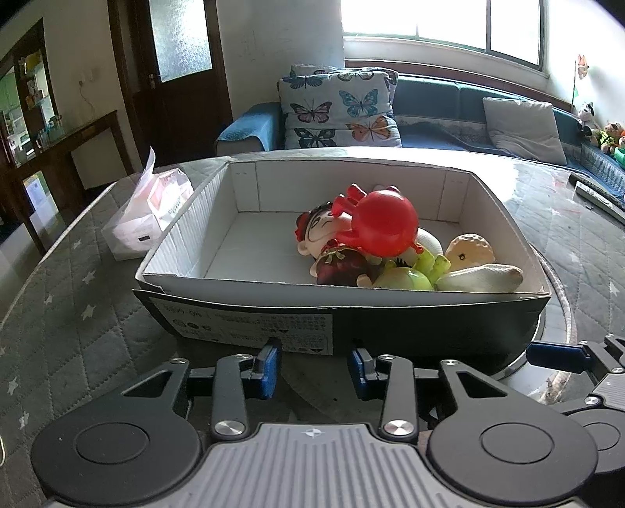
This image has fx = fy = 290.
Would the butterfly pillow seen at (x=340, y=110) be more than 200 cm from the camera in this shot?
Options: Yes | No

No

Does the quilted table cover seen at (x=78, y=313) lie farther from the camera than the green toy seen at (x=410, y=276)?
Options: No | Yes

Yes

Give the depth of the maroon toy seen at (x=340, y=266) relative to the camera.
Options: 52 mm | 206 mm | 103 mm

206 mm

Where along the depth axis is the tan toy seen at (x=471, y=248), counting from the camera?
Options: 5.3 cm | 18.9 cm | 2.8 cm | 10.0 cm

18.9 cm

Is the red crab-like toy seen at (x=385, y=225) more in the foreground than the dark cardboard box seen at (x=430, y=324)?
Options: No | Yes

No

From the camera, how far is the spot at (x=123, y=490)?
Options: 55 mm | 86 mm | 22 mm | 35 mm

35 mm

